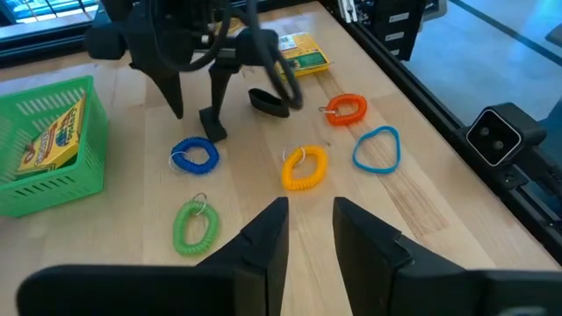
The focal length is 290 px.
The orange coil at (338, 119) is on the left or the right of the end effector?
Answer:
right
teleop check: sideways distance from claw to the yellow coil at (313, 150) (centimetres)?
Answer:
right by 2
remaining TCP advance to the yellow coil at (313, 150) (centimetres)? Just the number.
Answer:
20
How much more forward travel do the fingers need to be level with the orange coil at (338, 119) (centimetres)? Just the number.
Answer:
23
